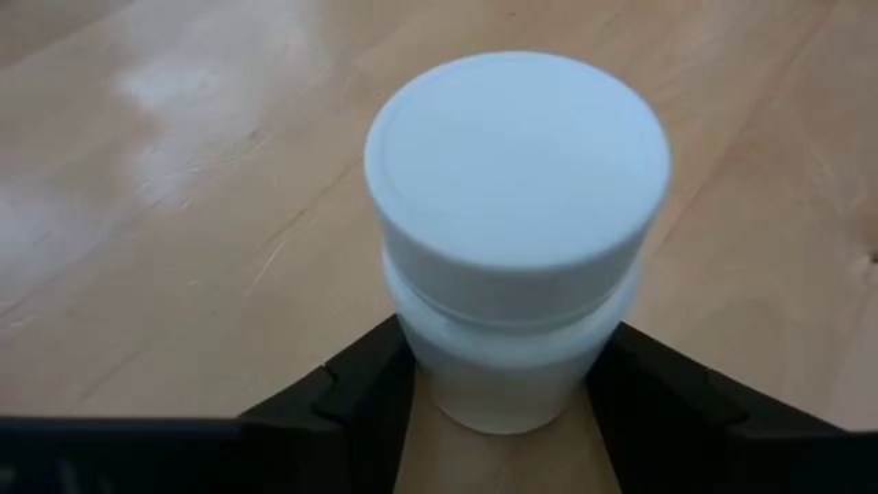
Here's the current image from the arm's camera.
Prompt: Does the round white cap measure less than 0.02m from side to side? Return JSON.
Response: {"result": false}

